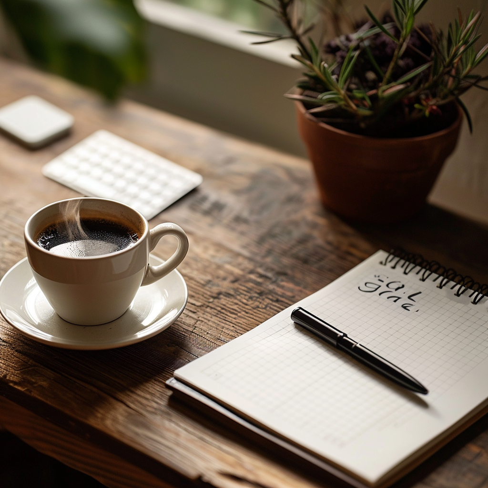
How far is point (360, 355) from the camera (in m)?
0.589
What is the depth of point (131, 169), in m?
0.951
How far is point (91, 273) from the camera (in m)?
0.588
